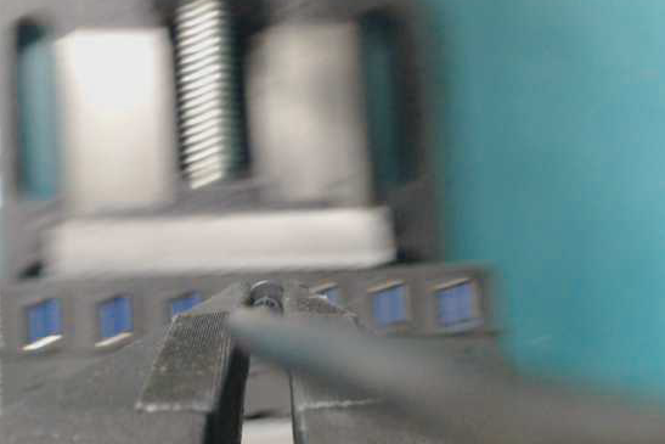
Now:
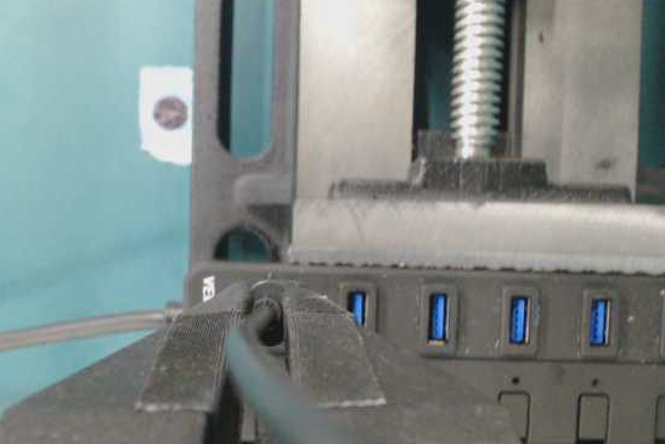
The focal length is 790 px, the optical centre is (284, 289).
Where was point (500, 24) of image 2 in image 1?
[233, 71]
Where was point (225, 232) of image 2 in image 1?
[27, 263]
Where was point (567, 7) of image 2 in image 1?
[292, 58]
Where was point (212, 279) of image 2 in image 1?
out of view
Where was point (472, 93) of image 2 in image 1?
[212, 127]
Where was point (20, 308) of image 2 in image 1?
out of view
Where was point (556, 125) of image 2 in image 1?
[291, 153]
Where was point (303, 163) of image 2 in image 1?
[81, 196]
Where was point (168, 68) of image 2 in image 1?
out of view
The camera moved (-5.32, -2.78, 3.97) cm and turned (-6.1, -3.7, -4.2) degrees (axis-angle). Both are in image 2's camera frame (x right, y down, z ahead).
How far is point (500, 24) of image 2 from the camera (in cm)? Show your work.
In image 1: (233, 71)
Lens distortion: small
With the camera's turn undone = (233, 71) rotated by (6.1, 3.7, 4.2) degrees = (303, -24)
Disparity in x = 303 - 500 = -197 px
Pixels from centre = 303 - 284 = 19 px
Depth = (focal length * move right - pixels from centre * move ahead) / disparity = (790 * (-5.32) - 19 * 3.97) / (-197) = (-4202.8 - 75.43) / (-197) = -4278.23 / (-197) = 21.7 cm
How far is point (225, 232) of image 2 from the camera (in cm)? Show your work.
In image 1: (27, 263)
Lens distortion: small
With the camera's turn undone = (27, 263) rotated by (6.1, 3.7, 4.2) degrees = (86, 163)
Disparity in x = 86 - 225 = -139 px
Pixels from centre = 86 - 284 = -198 px
Depth = (focal length * move right - pixels from centre * move ahead) / disparity = (790 * (-5.32) - (-198) * 3.97) / (-139) = (-4202.8 - (-786.06)) / (-139) = -3416.74 / (-139) = 24.6 cm
